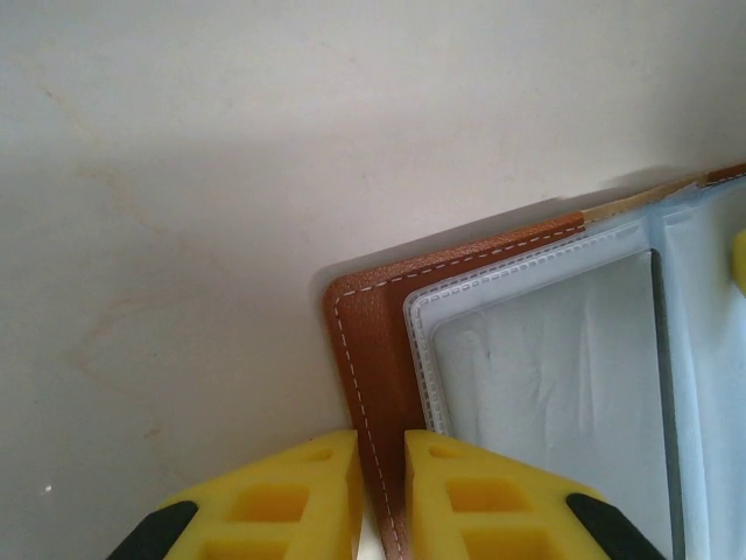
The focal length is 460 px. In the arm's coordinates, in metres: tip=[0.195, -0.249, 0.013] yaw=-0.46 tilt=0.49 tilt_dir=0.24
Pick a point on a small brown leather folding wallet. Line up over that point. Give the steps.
Small brown leather folding wallet: at (392, 384)
Going straight down, the gripper lands at: (381, 450)
Gap right in the picture ≈ 0.002 m
Gap up in the picture ≈ 0.014 m
Picture right, in the arm's axes = (cos(yaw), sin(yaw)) = (cos(-0.46), sin(-0.46)) = (0.896, -0.444)
Picture up, in the arm's axes = (-sin(yaw), cos(yaw)) = (0.444, 0.896)
Move = gap right × picture right + gap up × picture up = 0.002 × (0.896, -0.444) + 0.014 × (0.444, 0.896) = (0.008, 0.012) m
New position = tip + move = (0.195, -0.249) + (0.008, 0.012) = (0.203, -0.237) m
Length of the move = √(0.008² + 0.012²) = 0.014 m
Already lined up (within 0.02 m)? 0.014 < 0.02, so yes
